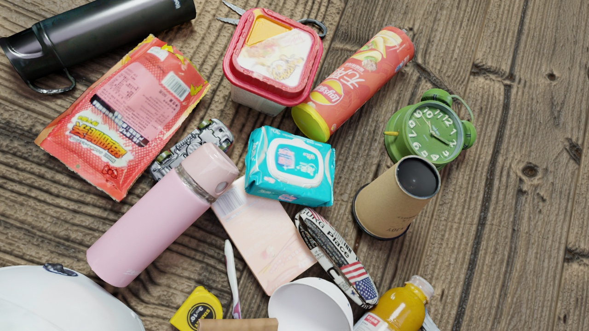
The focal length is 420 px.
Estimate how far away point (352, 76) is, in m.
0.608
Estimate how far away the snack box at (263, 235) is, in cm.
58.3
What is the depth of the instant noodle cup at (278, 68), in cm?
58.3
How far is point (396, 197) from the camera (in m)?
0.539
